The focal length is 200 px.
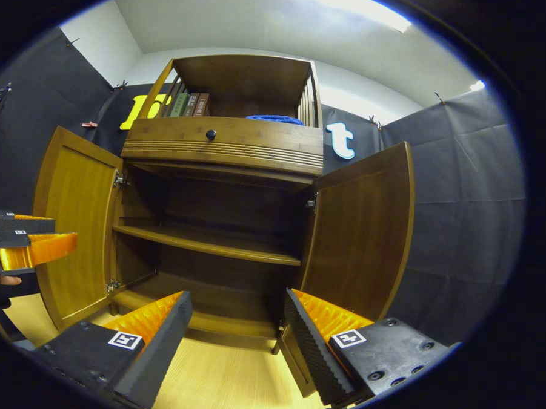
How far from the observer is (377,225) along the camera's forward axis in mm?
226

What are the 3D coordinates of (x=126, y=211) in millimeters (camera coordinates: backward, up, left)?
(-451, -23, 421)

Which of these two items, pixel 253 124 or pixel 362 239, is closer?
pixel 362 239

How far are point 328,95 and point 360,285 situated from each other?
1551 millimetres

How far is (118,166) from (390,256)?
597mm

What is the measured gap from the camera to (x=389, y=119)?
132.3 cm

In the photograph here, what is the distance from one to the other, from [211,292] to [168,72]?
3.429 feet

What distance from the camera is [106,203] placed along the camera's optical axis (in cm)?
35.5

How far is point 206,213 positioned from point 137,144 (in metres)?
0.433

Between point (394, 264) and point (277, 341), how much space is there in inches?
17.11

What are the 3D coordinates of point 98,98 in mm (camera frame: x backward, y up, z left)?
(-635, 755, 997)

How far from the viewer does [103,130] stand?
70.2cm

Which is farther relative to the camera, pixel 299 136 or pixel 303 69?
pixel 303 69

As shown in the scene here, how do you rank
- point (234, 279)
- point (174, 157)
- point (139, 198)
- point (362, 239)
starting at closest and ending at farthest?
point (362, 239)
point (174, 157)
point (139, 198)
point (234, 279)

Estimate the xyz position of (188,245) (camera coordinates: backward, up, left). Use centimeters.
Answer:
(-41.4, -11.0, 19.4)

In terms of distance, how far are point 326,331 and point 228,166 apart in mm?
425

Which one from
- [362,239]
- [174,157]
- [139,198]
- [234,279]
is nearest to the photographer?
[362,239]

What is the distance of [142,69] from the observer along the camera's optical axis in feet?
2.937

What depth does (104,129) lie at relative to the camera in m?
0.706

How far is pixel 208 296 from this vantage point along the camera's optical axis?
2.059 ft

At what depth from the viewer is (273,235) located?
2.599ft

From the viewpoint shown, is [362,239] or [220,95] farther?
[220,95]

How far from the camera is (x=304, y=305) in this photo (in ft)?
0.382
